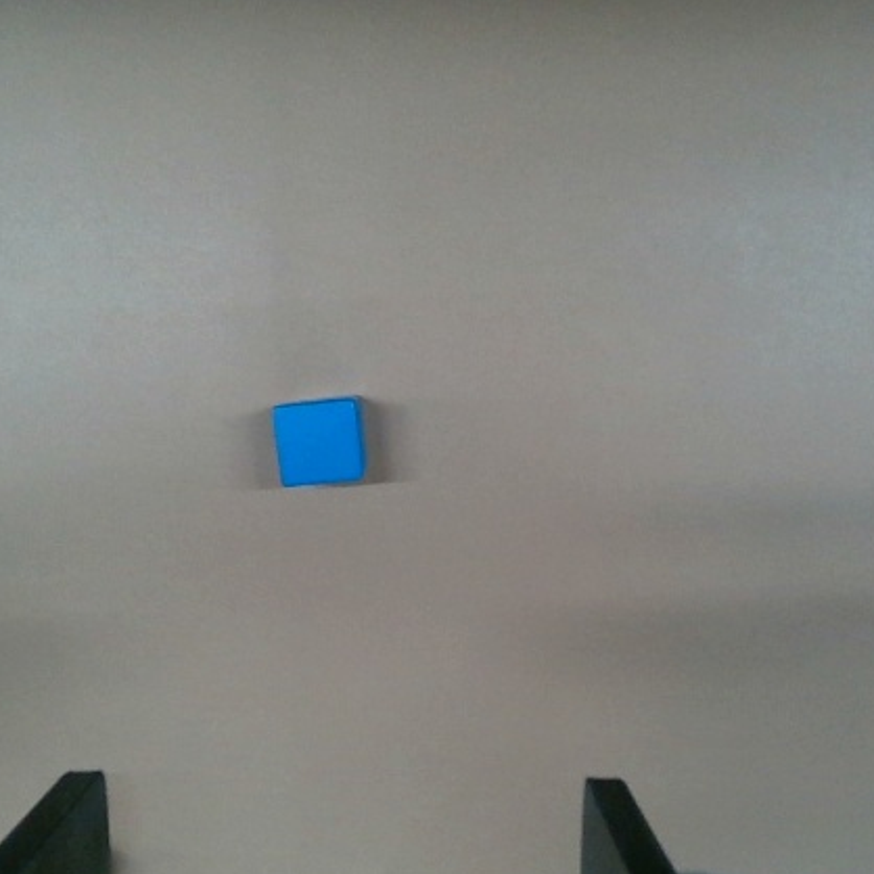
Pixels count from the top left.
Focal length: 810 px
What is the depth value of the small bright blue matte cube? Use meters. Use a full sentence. The camera is separated from the small bright blue matte cube by 0.481m.
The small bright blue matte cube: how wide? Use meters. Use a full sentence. A gripper closing on the small bright blue matte cube needs an opening of about 0.052m.
